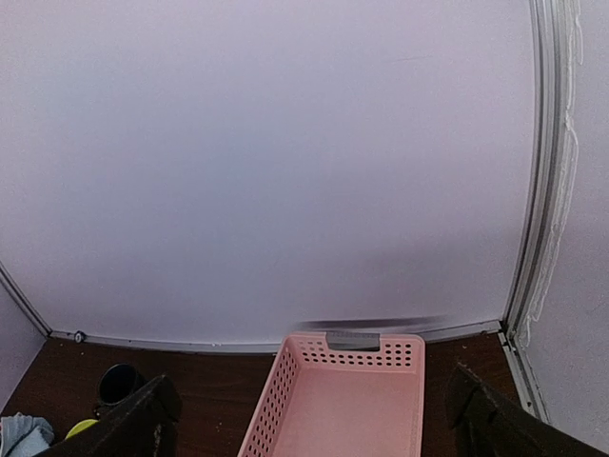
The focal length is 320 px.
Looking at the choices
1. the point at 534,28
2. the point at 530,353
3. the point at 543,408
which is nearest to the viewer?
the point at 534,28

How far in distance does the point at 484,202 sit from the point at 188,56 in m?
0.432

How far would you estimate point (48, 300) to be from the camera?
644 millimetres

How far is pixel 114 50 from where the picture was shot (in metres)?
0.336

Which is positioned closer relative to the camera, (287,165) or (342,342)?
(287,165)

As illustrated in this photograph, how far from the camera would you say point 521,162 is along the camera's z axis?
365 millimetres

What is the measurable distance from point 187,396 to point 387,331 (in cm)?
37.7

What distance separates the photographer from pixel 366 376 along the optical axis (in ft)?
1.538

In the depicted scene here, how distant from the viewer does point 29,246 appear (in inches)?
21.57

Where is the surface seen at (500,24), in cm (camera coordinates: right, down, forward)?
(22.5, -23.8, 28.0)

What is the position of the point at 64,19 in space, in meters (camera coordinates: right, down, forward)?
(-0.358, -0.302, 0.307)

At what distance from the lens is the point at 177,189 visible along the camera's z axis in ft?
1.432

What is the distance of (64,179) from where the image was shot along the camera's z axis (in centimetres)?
44.7

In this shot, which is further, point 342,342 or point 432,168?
point 342,342

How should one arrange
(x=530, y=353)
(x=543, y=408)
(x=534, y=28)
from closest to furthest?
(x=534, y=28)
(x=543, y=408)
(x=530, y=353)

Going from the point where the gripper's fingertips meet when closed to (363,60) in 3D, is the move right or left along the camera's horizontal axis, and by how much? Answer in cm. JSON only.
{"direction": "right", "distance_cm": 5.9}

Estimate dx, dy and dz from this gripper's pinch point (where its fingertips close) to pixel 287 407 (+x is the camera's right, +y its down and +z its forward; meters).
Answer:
(-0.035, 0.224, 0.351)

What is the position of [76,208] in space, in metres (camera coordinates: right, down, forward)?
(-0.418, -0.032, 0.476)

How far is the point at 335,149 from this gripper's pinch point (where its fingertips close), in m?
0.332

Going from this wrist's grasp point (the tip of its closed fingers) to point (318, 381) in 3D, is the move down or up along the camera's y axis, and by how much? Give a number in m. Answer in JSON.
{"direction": "down", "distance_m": 0.194}

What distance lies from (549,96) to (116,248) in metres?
0.711

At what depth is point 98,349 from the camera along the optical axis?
622 millimetres

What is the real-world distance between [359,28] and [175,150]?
282 mm

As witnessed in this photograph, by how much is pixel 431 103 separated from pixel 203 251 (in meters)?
0.389

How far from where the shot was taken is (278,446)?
391 millimetres

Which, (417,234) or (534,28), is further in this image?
(417,234)

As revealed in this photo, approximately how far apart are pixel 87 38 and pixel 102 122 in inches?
5.10
